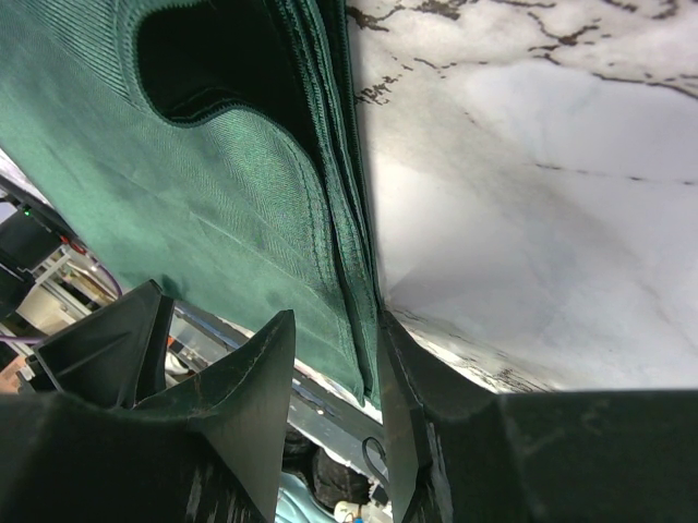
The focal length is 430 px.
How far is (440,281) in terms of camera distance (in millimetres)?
115

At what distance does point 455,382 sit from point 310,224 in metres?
0.065

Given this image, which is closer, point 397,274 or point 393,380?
point 393,380

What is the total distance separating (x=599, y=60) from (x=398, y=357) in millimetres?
69

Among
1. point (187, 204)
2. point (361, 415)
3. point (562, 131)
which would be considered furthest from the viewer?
point (361, 415)

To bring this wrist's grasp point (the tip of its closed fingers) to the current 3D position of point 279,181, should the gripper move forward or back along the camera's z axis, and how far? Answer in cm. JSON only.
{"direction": "back", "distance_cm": 3.0}

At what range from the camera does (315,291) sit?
162mm

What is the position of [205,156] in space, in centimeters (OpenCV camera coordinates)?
(-4.7, -3.5, 13.8)

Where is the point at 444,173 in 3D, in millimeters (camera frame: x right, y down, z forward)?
(18, -18, 83)

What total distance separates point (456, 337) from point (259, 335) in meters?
0.061

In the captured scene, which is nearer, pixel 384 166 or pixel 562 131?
pixel 562 131

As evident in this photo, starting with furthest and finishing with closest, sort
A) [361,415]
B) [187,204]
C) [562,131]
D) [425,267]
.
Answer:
1. [361,415]
2. [187,204]
3. [425,267]
4. [562,131]

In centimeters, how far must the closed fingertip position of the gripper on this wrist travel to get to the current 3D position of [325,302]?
1.8

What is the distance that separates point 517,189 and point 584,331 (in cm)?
4.2

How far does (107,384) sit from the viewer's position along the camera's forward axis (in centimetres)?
27.7

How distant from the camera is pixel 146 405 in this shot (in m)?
0.073

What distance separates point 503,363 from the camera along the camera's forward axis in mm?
131

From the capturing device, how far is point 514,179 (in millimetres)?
74

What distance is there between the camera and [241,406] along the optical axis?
0.078 m

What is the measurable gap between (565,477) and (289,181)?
0.326 feet

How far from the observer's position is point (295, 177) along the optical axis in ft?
0.368

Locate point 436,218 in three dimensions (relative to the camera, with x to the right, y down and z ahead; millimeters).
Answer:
(19, -10, 95)

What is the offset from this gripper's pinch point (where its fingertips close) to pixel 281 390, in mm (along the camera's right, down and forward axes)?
(-13, 16, -30)

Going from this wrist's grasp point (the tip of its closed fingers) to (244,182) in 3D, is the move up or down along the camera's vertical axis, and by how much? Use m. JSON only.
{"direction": "up", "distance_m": 0.045}

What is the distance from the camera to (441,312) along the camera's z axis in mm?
129

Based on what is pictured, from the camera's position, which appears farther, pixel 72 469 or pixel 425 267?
pixel 425 267

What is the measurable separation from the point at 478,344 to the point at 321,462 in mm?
1017
